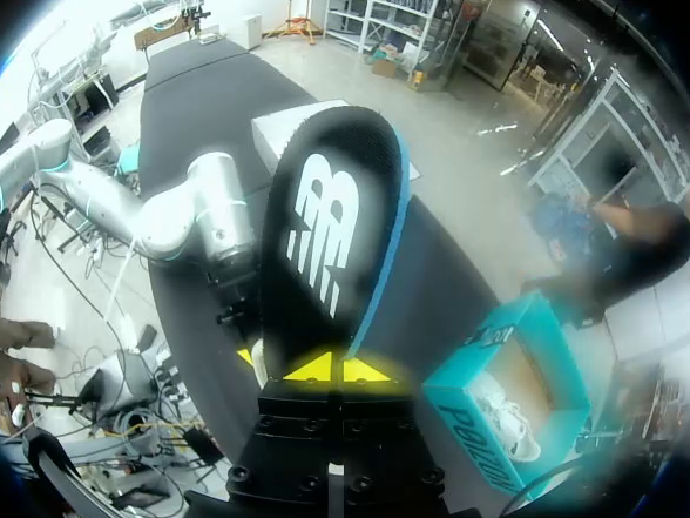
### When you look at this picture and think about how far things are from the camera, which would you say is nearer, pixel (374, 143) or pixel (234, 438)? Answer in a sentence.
The nearer to the camera, of pixel (374, 143) and pixel (234, 438), is pixel (374, 143).

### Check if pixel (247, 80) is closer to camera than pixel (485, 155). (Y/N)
Y.

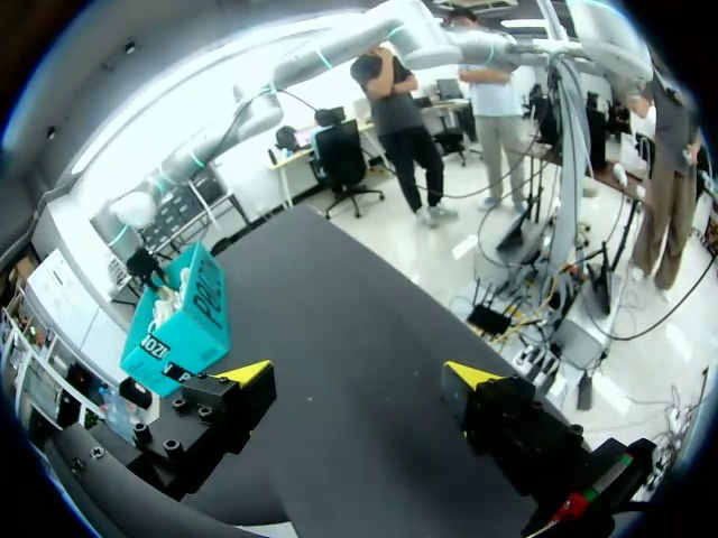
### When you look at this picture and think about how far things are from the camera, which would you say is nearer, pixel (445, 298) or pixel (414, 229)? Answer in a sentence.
The nearer to the camera, of pixel (445, 298) and pixel (414, 229), is pixel (445, 298).

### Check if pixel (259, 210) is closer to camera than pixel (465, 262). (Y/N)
N.

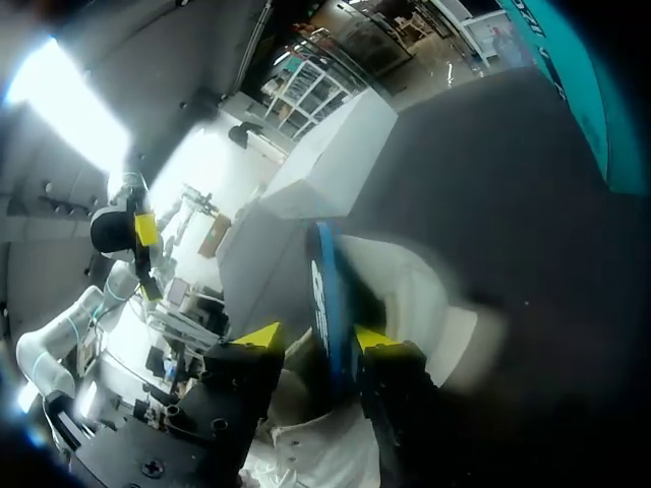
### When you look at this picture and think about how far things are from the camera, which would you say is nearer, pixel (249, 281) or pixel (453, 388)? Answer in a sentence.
The nearer to the camera, of pixel (249, 281) and pixel (453, 388), is pixel (453, 388).

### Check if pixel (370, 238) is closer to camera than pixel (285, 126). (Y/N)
Y.

